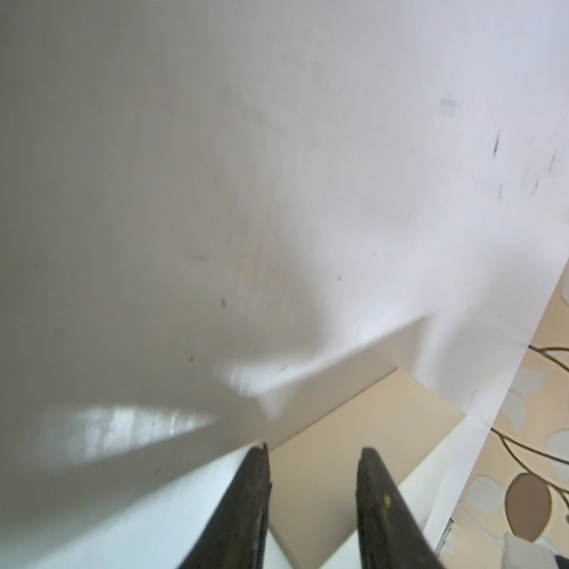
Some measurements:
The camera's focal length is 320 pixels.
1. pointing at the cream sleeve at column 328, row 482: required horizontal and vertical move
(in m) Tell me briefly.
0.005 meters to the right and 0.014 meters down, roughly.
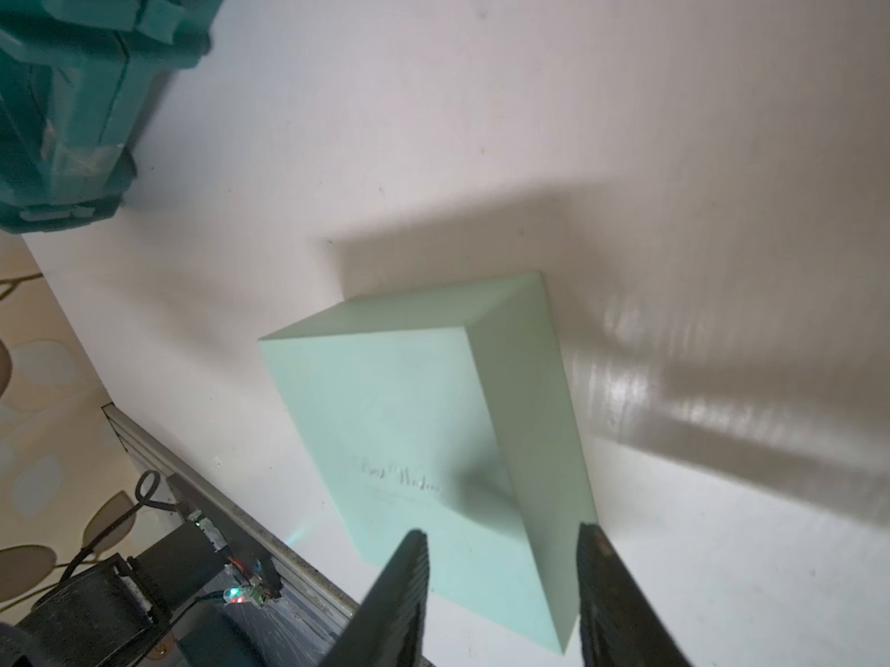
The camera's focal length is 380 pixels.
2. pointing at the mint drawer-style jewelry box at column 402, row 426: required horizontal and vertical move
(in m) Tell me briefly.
0.023 meters to the left and 0.024 meters up, roughly.
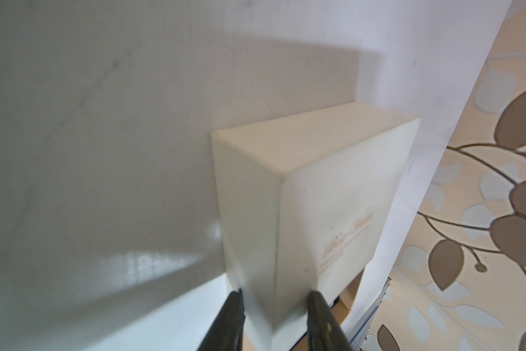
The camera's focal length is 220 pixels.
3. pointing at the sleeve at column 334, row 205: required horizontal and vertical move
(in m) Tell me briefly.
0.021 meters to the right and 0.046 meters up, roughly.
